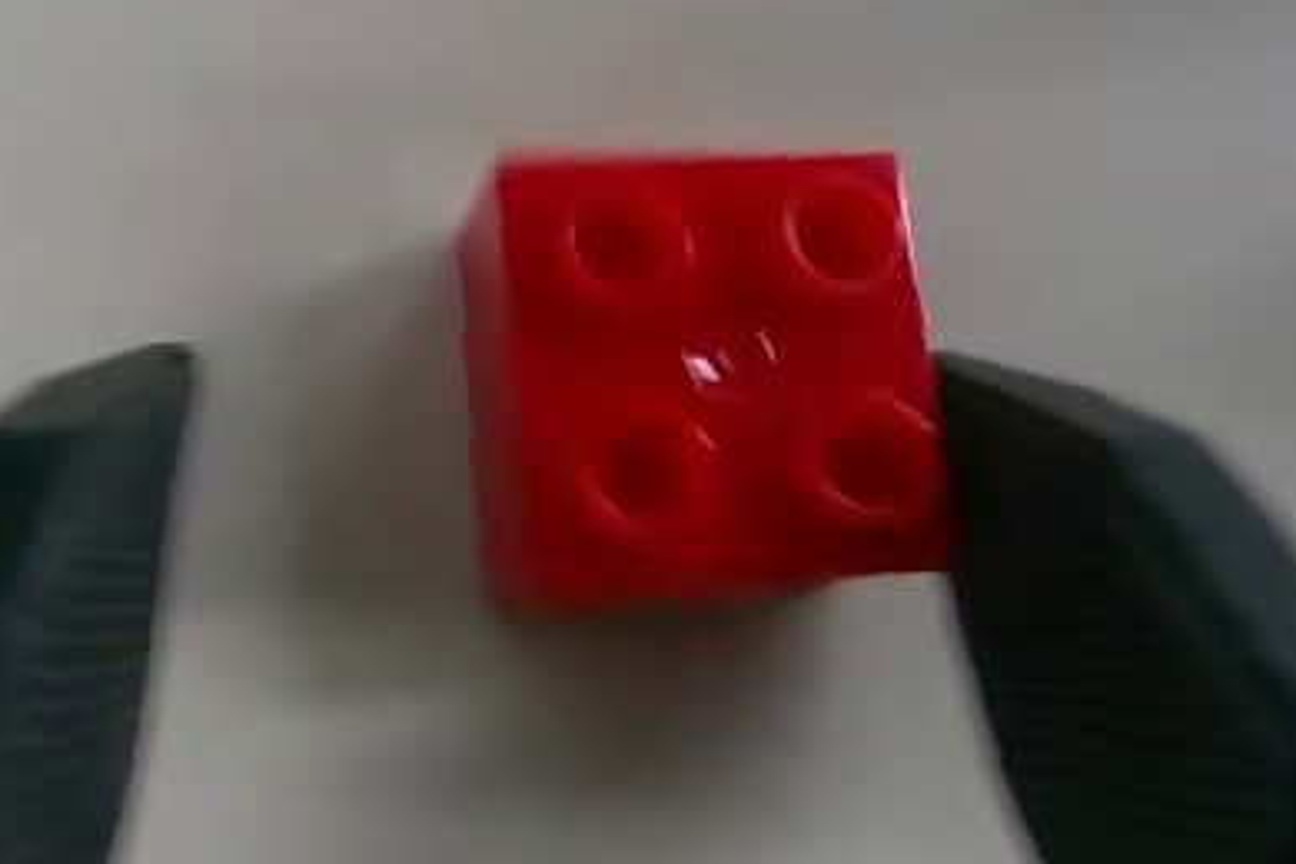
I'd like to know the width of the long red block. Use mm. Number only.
34
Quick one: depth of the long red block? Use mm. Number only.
93
